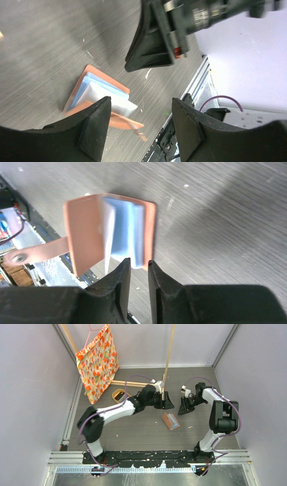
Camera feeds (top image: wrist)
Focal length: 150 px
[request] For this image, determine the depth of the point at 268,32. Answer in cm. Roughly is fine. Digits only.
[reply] 43
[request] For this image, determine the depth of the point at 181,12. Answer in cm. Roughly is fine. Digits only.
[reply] 16
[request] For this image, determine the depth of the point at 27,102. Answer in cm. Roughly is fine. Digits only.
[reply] 19
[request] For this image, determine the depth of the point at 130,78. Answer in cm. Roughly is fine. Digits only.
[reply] 32
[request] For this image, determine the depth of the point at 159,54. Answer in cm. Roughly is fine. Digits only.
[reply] 21
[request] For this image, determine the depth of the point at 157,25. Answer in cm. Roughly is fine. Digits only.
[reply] 18
